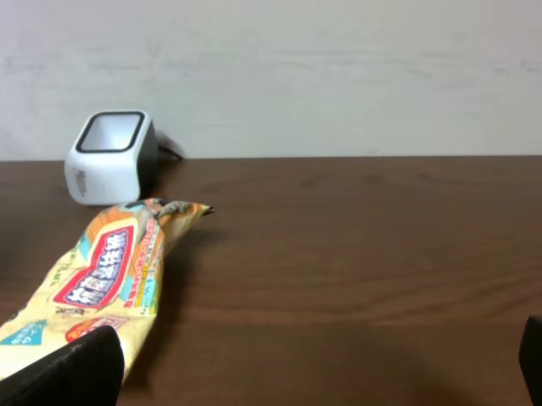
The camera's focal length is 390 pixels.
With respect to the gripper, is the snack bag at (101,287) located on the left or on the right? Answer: left
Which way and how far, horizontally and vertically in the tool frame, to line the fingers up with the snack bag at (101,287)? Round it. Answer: left: 17 cm; down: 11 cm
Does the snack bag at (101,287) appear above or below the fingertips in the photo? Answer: above
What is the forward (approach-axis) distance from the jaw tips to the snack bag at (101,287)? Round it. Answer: around 18 cm
